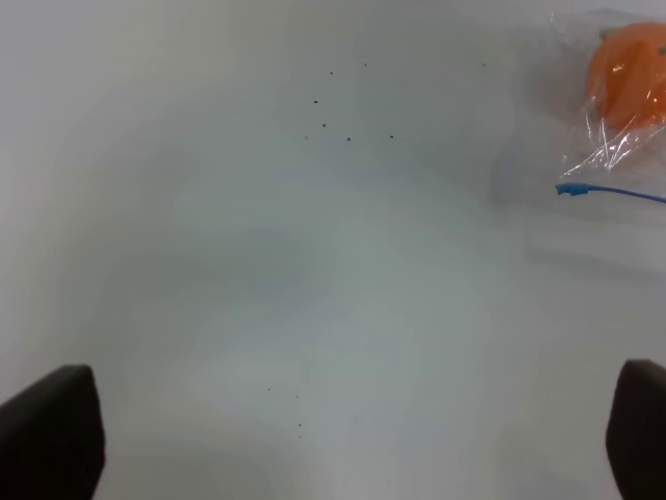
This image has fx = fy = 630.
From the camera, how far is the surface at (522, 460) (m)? 0.356m
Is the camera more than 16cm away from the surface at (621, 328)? yes
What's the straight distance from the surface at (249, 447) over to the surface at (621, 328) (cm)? 24.0cm
